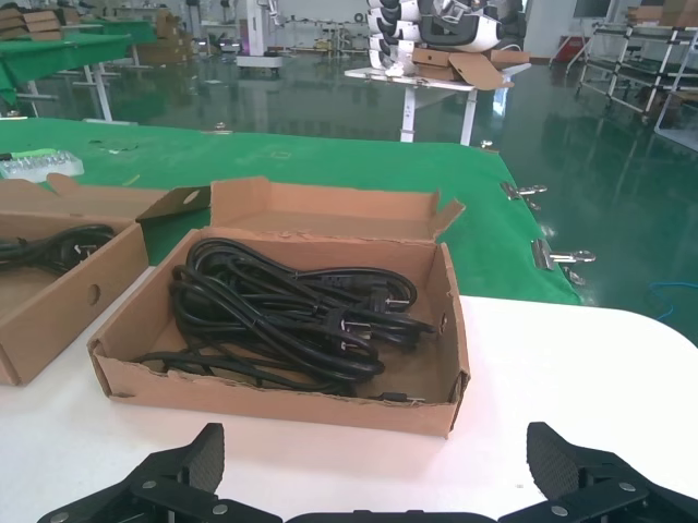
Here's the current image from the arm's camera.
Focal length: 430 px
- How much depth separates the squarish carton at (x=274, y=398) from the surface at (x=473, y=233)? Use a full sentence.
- Seen from the camera, the surface at (x=473, y=233) lies further off than the squarish carton at (x=274, y=398) by about 290 millimeters.
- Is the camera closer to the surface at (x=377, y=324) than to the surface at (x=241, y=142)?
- yes
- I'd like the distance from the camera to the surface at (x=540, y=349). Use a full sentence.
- Along the camera's viewing axis, the surface at (x=540, y=349) is 362 millimeters out.
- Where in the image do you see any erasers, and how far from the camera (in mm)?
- No erasers in view, so I can't say.
